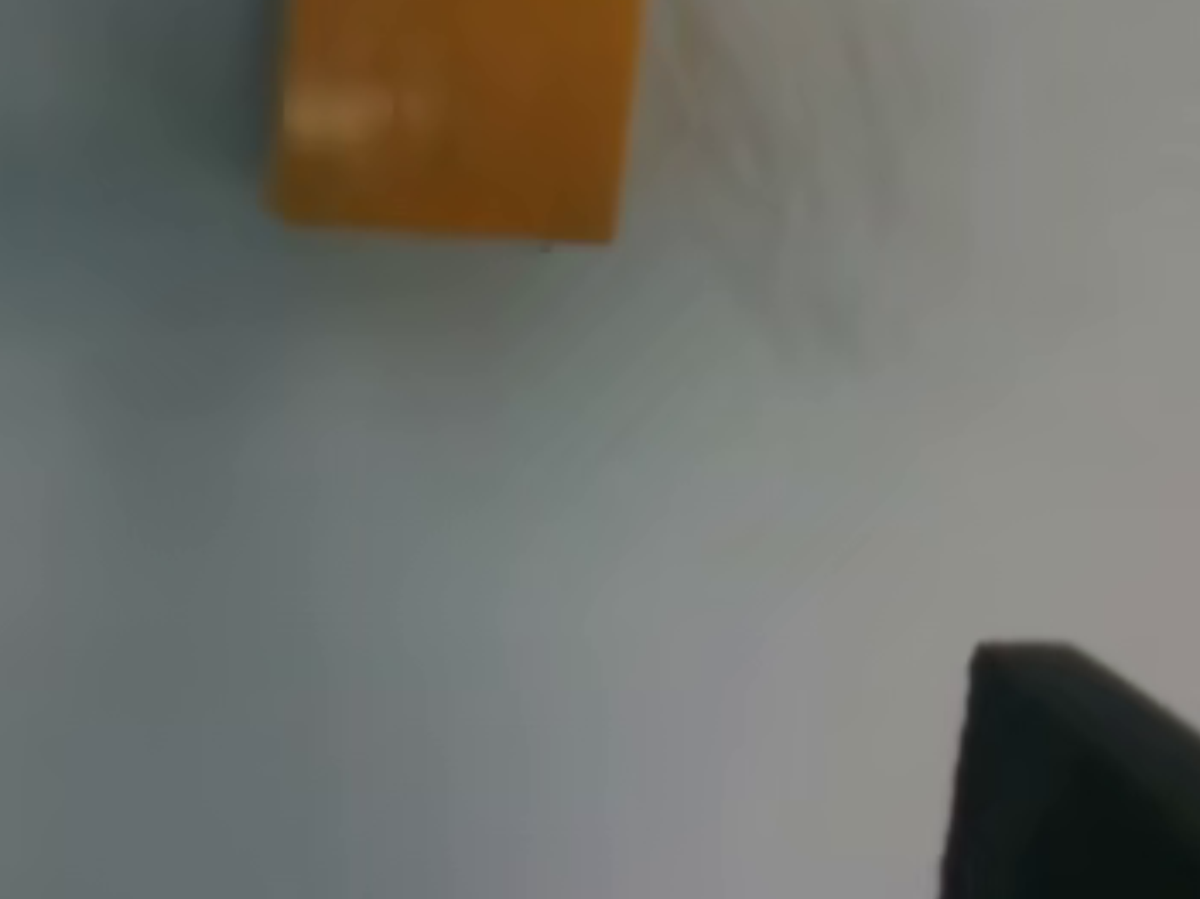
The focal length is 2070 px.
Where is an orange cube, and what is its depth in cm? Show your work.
Position in the image: (463, 29)
Opposite edges: (284, 41), (634, 78)
Apparent size = √((634 − 284)² + (78 − 41)²) = 352 px
Physical size ≈ 4.2 cm
Depth = focal length × physical size / apparent size = 2070 × 4.2 / 352 = 24.7 cm
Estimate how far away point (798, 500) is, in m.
0.310
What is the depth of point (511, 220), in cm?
25.1
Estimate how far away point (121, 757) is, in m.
0.313
